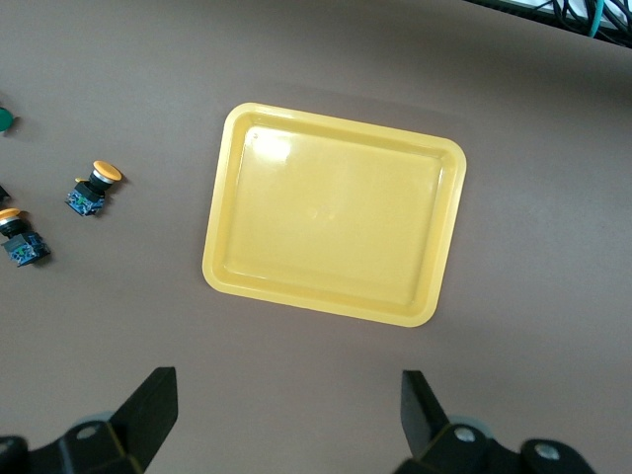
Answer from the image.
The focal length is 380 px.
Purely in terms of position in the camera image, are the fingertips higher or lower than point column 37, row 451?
In the camera image, the fingertips appear higher than point column 37, row 451.

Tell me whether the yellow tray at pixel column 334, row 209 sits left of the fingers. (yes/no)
No.

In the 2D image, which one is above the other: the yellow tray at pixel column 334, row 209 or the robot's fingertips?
The yellow tray at pixel column 334, row 209 appears above the robot's fingertips in the 2D image.

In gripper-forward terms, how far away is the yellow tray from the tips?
Approximately 39.8cm.

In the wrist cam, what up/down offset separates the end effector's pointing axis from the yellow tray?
Looks like 5.5cm up.

